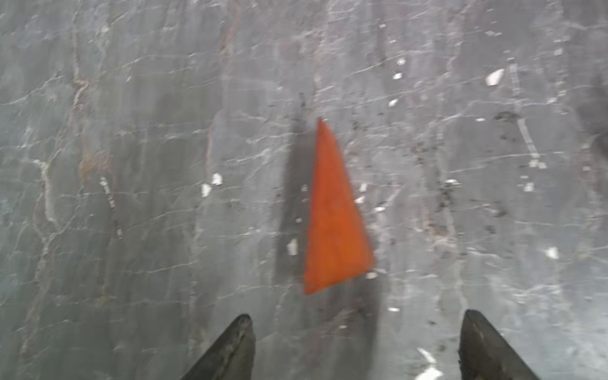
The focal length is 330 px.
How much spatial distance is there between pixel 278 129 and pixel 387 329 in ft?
0.334

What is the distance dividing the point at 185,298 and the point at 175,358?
24 mm

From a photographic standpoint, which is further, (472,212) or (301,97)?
(301,97)

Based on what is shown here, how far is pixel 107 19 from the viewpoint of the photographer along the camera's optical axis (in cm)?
21.1

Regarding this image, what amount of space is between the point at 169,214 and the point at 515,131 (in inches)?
6.80

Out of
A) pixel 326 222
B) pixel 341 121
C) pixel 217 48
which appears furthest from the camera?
pixel 217 48

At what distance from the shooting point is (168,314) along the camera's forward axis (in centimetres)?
17.2

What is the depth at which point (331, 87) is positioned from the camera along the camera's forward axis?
6.41 inches

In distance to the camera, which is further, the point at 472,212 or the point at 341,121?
the point at 341,121

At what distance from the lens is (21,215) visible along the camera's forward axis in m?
0.205

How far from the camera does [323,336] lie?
5.87 inches

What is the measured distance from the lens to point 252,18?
182 mm

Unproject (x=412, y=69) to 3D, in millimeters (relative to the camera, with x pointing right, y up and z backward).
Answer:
(55, 57, -151)

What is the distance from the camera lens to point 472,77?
14.2 centimetres

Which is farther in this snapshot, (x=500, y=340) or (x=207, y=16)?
(x=207, y=16)

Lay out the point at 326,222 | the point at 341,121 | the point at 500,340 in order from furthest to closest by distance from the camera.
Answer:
1. the point at 341,121
2. the point at 326,222
3. the point at 500,340

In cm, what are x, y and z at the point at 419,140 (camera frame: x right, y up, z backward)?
(5.5, 2.2, -14.6)

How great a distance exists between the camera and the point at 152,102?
19.2 centimetres

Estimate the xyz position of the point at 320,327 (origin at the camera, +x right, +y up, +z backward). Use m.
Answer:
(0.009, -0.056, -0.150)

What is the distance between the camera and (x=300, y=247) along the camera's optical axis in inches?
6.19

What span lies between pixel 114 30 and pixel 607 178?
0.271m

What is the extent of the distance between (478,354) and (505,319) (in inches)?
2.73

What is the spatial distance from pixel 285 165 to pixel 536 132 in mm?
119
